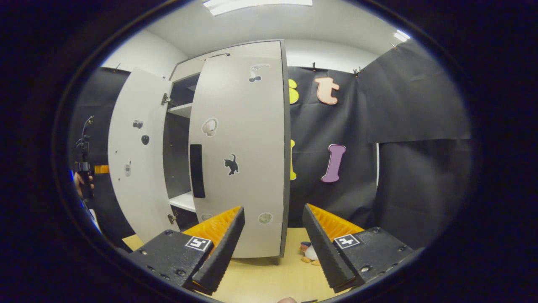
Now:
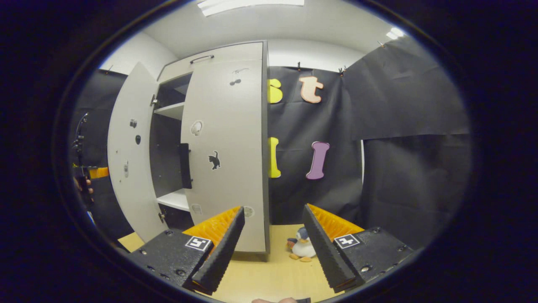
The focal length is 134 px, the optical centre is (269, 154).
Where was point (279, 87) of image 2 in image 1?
[295, 88]
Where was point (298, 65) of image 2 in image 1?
[313, 65]
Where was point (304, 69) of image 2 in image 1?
[320, 70]
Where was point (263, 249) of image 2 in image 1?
[277, 253]
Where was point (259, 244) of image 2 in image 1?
[274, 248]
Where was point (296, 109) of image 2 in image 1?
[312, 111]
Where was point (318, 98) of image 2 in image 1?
[335, 100]
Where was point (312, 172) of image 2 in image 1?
[328, 175]
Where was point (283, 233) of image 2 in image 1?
[298, 237]
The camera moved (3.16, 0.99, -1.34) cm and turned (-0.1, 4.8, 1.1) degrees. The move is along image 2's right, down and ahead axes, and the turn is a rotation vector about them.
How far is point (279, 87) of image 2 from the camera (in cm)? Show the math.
Match in image 1: (295, 88)
Lens distortion: too large to triangulate
Depth ≈ 84.6 cm
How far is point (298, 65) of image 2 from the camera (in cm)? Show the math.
Match in image 1: (313, 65)
Lens distortion: too large to triangulate
Depth ≈ 85.8 cm
